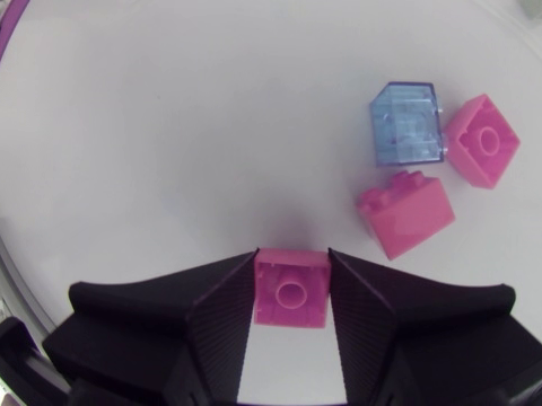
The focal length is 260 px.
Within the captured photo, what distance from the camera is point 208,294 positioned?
53 millimetres

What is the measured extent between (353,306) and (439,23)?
0.148m

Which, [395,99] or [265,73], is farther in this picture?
[265,73]

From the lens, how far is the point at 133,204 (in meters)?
0.135

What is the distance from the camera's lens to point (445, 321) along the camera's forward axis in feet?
0.116

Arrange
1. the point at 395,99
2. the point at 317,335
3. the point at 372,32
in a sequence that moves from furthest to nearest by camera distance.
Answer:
the point at 317,335, the point at 372,32, the point at 395,99

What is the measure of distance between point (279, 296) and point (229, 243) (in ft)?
0.141

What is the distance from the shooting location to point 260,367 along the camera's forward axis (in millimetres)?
135

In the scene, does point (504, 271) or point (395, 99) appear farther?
point (504, 271)

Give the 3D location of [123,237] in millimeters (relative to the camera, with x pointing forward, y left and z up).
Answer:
(139, 91, -22)

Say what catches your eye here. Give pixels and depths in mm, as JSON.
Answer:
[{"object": "translucent blue brick", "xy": [408, 124], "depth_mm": 80}]

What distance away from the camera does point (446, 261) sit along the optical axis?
0.109 metres

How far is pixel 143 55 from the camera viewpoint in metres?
0.123

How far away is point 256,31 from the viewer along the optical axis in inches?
4.37

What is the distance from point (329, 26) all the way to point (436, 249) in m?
0.127

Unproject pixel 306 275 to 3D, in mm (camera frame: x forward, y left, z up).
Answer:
(94, -13, -28)

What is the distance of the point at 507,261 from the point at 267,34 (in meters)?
0.189

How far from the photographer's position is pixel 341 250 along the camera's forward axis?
4.64 inches
